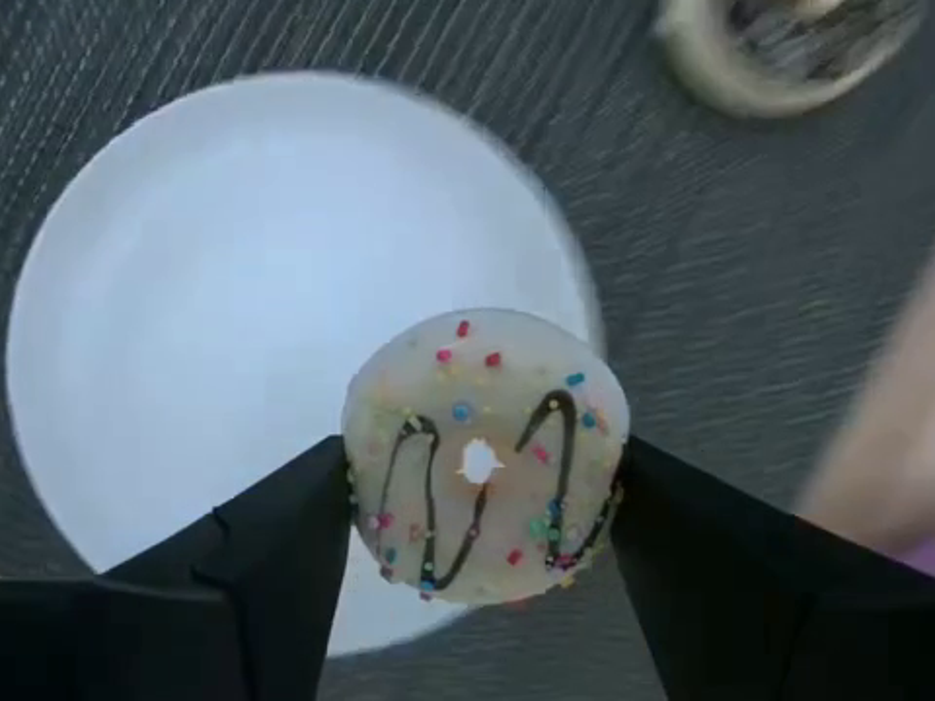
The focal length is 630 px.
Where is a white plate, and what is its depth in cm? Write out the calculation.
Pixel: (189, 332)
Endpoints: (7, 397), (517, 161)
Size in the image = √((517 - 7)² + (397 - 161)²) = 562 px
Actual size ≈ 17.7 cm
Distance from the camera = focal length × actual size / size in the image = 630 × 17.7 / 562 = 19.8 cm
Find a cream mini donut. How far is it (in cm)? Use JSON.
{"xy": [484, 478], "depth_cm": 9.4}
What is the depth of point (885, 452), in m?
0.239
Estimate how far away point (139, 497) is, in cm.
21.7
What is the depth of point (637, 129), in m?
0.220
